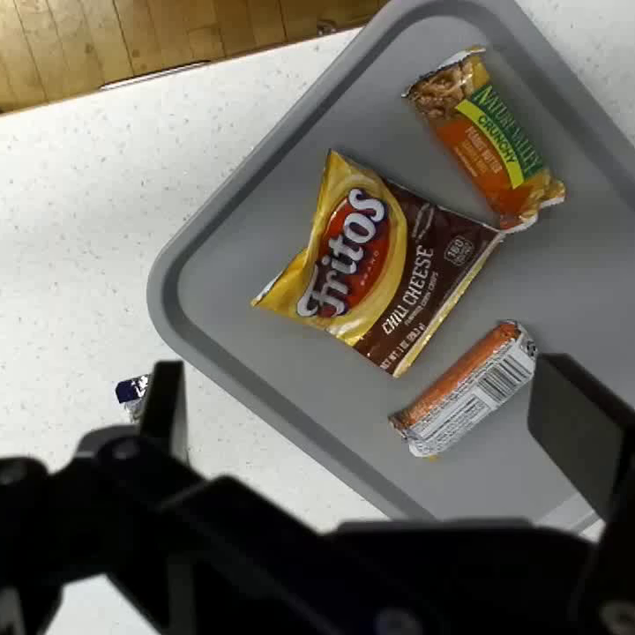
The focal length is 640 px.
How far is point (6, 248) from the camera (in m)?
0.447
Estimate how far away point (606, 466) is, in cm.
12.4
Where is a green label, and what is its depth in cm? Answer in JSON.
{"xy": [484, 108], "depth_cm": 38.5}
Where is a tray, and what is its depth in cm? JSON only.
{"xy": [630, 298], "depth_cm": 46.5}
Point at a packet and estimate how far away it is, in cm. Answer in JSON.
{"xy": [378, 276], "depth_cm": 43.1}
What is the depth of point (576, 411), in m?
0.135
